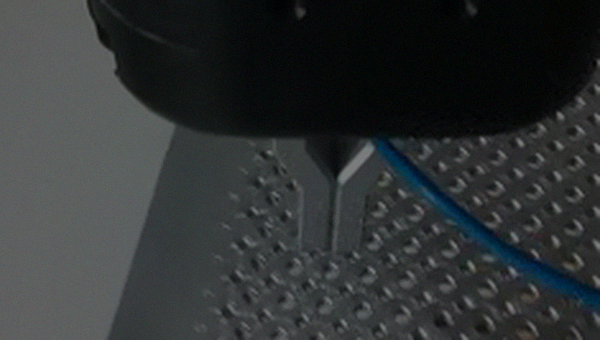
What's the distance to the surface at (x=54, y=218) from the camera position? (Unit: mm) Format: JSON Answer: {"result_mm": 469}
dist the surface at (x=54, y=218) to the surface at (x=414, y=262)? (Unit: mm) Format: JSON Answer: {"result_mm": 220}
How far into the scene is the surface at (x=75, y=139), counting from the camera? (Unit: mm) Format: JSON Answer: {"result_mm": 502}
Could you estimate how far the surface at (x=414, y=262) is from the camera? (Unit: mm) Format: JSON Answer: {"result_mm": 406}
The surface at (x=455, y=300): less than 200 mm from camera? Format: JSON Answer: {"result": false}
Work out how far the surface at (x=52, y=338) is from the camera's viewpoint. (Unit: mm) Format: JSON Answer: {"result_mm": 426}
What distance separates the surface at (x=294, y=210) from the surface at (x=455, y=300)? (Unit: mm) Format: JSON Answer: {"result_mm": 100}
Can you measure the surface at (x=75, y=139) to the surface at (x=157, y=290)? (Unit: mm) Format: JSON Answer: {"result_mm": 139}
